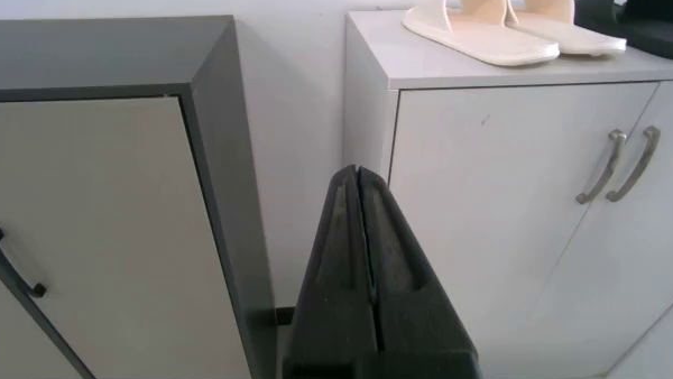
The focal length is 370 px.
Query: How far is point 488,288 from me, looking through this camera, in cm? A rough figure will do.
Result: ~47 cm
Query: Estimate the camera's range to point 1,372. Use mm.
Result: ~427 mm
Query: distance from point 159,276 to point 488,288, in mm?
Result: ~396 mm
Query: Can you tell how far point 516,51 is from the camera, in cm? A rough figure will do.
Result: ~30 cm
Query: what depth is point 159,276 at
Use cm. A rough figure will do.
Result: ~39 cm
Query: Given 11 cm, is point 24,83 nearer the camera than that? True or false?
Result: false
